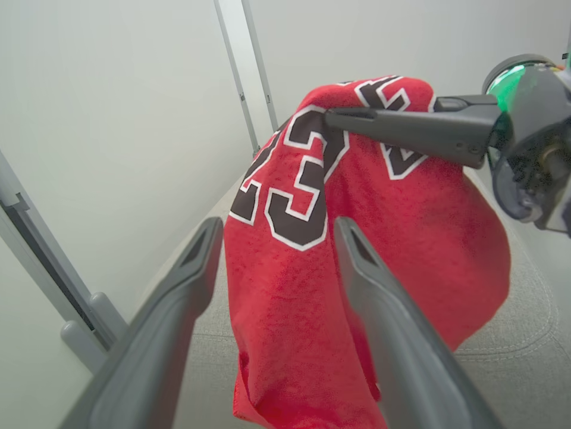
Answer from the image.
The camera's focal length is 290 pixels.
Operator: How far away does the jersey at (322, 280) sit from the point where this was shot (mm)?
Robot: 150 mm.
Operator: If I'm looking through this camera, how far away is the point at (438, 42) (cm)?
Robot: 108.0 cm.
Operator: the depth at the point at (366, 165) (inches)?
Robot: 6.4 in.
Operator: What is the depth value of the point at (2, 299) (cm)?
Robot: 47.0 cm.
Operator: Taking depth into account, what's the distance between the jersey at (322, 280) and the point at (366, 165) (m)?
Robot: 0.068 m.
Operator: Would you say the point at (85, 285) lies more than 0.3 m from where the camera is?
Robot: Yes.
